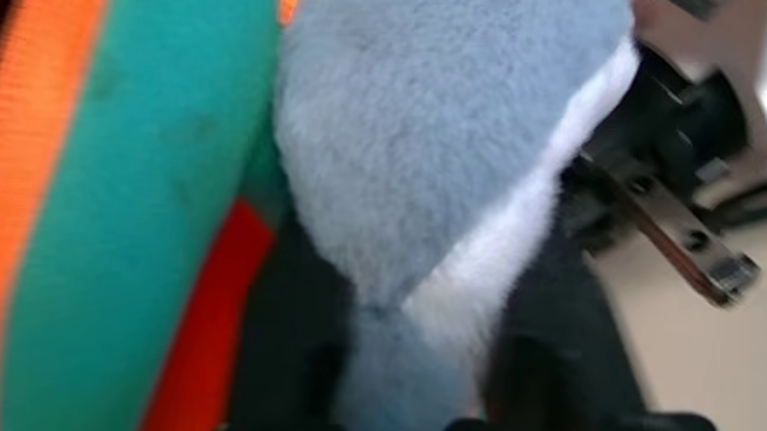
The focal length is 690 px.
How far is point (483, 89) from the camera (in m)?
0.097
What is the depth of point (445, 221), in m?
0.094
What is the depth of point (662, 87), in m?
0.191
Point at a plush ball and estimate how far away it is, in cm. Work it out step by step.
Position in the image: (446, 94)
Opposite edges: (276, 101), (551, 225)
Size in the image = √((551 - 276)² + (225 - 101)²) = 302 px
Physical size ≈ 4.6 cm
Depth = focal length × physical size / size in the image = 690 × 4.6 / 302 = 10.5 cm
